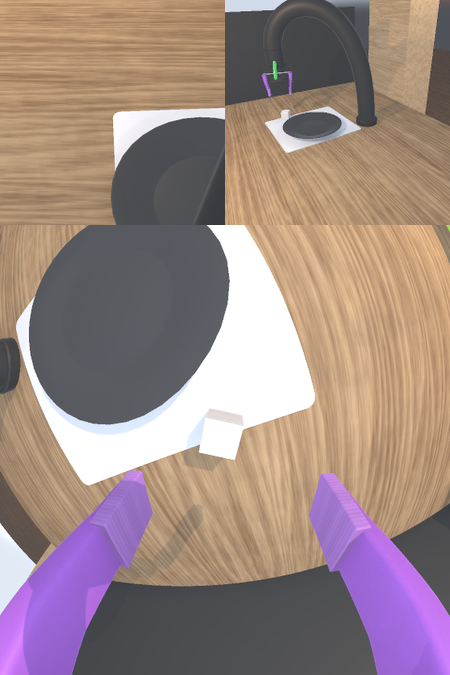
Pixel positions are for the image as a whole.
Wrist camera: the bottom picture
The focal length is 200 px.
tool tip to the cube along axis ... 8 centimetres
tool tip to the plate along axis ... 11 centimetres
horizontal and vertical TCP correction for the plate ... left by 10 centimetres, then up by 11 centimetres
